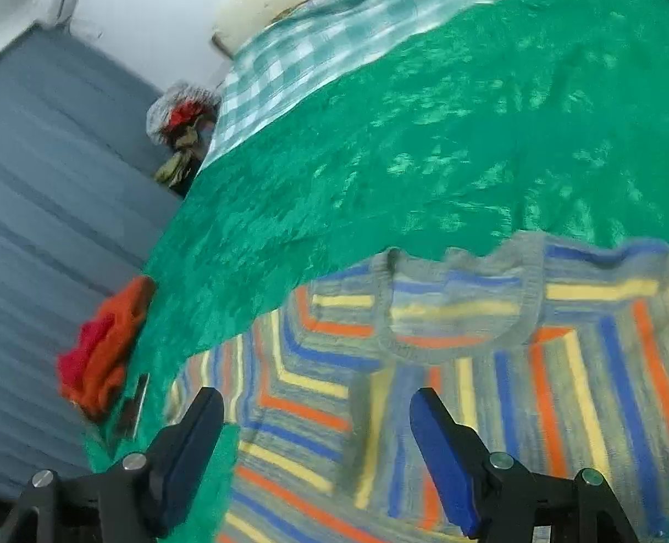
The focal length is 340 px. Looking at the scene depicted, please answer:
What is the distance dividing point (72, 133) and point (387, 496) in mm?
2286

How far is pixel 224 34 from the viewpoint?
143.3 cm

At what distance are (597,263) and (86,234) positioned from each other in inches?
83.41

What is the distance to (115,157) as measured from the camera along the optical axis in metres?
1.66

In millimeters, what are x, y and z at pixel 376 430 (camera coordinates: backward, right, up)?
(-236, 33, -120)

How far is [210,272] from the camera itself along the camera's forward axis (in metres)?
0.66

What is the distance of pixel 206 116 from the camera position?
6.615ft

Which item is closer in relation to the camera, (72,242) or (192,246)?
(192,246)

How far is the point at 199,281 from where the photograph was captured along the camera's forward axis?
2.184 feet

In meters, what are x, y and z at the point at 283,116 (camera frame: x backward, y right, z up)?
(-0.997, -0.156, 0.501)

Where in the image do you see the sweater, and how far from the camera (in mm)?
(386, 441), 224 mm

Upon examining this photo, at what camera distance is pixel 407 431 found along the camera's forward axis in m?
0.22

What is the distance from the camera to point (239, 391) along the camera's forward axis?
1.242 ft

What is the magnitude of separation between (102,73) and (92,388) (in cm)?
225.3

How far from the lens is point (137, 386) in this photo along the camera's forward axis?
2.138 ft

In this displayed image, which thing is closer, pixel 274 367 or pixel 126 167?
pixel 274 367

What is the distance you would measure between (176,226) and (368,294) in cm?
109.9

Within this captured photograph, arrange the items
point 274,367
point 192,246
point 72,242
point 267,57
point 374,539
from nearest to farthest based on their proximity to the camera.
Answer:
point 374,539
point 274,367
point 192,246
point 267,57
point 72,242
